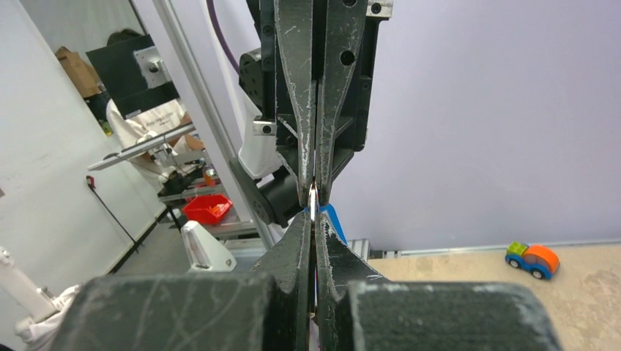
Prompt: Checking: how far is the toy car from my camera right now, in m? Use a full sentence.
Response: The camera is separated from the toy car by 0.691 meters.

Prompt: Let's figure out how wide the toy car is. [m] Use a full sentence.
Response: From the image, the width of the toy car is estimated at 0.064 meters.

